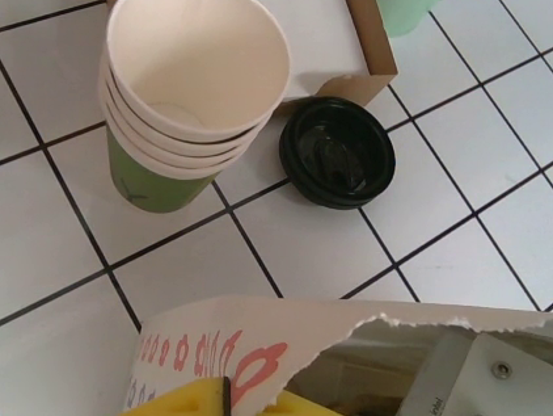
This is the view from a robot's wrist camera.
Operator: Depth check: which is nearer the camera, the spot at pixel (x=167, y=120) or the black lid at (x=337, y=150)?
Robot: the spot at pixel (x=167, y=120)
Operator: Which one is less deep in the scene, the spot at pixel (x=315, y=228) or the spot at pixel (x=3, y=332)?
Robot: the spot at pixel (x=3, y=332)
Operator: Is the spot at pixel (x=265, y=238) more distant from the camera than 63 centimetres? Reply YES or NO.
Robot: NO
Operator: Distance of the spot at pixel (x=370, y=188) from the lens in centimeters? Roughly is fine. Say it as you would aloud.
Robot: forty centimetres
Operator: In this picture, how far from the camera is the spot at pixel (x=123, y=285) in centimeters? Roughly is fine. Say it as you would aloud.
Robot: thirty-four centimetres
